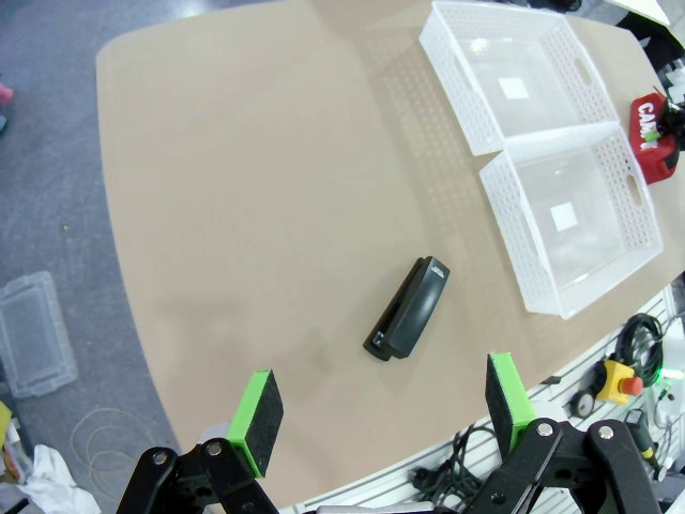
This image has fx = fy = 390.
Q1. Tell me which of the red stop button and the stapler sits nearer to the lens. Use a full sentence.
A1. Of the red stop button and the stapler, the camera is closer to the stapler.

Q2. The stapler — real length? Use a full sentence.
A2. The object referred to as the stapler is roughly 12.0cm long.

